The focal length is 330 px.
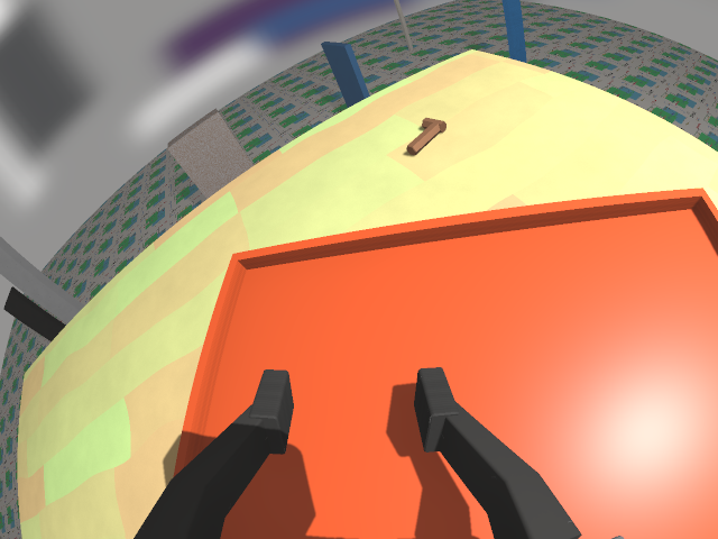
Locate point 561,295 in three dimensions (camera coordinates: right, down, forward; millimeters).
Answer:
(95, 12, 136)

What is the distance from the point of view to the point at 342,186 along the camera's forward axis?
239 millimetres

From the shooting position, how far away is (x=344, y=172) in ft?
0.82

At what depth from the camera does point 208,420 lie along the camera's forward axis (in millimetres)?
158

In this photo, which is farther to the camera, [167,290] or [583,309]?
[167,290]

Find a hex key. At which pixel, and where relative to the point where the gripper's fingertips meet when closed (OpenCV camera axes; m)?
[426, 136], offset (0.053, -0.146, 0.111)

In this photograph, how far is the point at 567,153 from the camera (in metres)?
0.19

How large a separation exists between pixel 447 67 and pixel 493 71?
0.06m

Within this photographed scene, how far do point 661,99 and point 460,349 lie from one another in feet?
8.98

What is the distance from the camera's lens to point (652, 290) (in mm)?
117

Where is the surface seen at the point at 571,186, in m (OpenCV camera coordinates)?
(0.131, -0.051, 0.172)

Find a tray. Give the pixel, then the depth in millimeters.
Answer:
(515, 345), 132 millimeters

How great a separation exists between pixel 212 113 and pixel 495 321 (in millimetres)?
1830

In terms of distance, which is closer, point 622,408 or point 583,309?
point 622,408

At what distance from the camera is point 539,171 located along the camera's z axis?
0.616ft

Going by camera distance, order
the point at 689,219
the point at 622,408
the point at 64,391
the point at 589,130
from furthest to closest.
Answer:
the point at 64,391 > the point at 589,130 > the point at 689,219 > the point at 622,408

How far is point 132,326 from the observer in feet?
0.77

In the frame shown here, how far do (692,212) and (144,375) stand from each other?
380 mm

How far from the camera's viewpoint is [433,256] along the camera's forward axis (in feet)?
0.57
